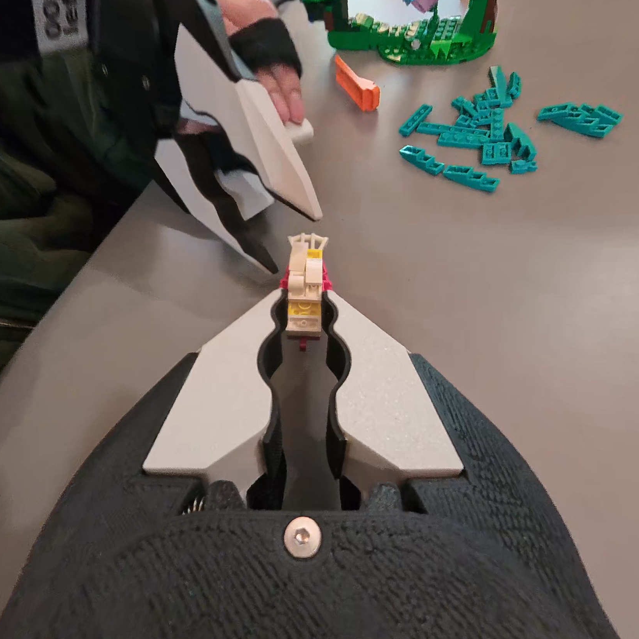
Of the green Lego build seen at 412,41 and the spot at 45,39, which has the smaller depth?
the spot at 45,39
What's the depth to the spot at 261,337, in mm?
101 mm
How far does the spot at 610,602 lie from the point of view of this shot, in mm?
110 mm
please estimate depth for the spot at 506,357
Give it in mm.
152 mm
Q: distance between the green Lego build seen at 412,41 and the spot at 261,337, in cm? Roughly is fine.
31 cm
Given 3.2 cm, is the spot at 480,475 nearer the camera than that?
no
